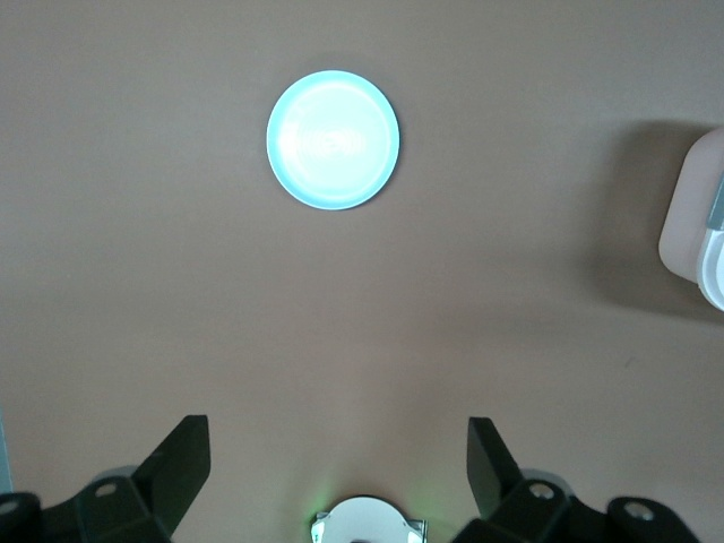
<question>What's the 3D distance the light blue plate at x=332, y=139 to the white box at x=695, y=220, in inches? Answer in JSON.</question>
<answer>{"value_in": 18.2}</answer>
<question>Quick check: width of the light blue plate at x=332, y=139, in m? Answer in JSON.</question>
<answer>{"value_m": 0.185}</answer>
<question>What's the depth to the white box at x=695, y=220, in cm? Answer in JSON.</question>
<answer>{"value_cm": 51.1}</answer>
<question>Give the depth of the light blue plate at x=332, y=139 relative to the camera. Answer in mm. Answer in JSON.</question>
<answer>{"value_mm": 609}</answer>
